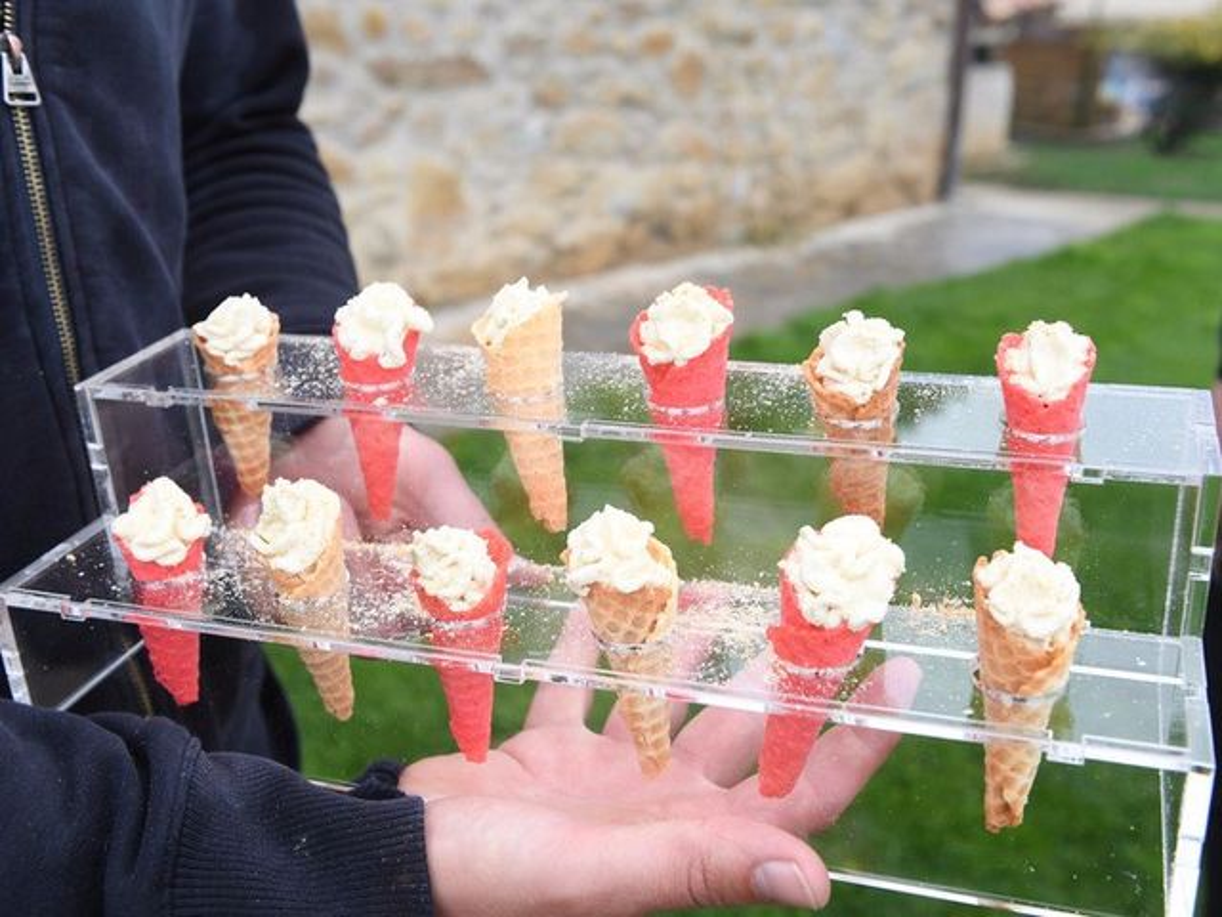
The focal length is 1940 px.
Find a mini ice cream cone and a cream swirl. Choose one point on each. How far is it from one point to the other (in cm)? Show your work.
Mini ice cream cone: at (1016, 702), depth: about 53.7 cm
Cream swirl: at (844, 572), depth: about 54.5 cm
Gap across the image: about 5.9 cm
Depth gap = 54.5 - 53.7 = 0.8 cm
Total distance = sqrt(gap across the image^2 + depth gap^2) = sqrt(5.9^2 + 0.8^2) = 6.0 cm
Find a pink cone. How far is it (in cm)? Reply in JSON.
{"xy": [690, 413], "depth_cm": 61.2}
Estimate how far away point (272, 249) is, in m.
0.72
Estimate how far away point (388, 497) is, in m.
0.64
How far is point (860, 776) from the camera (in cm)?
57.0
